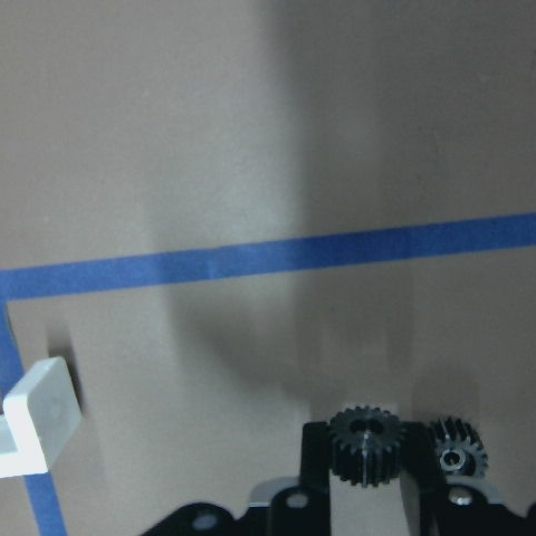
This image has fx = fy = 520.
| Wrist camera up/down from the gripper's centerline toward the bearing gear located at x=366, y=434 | Up |
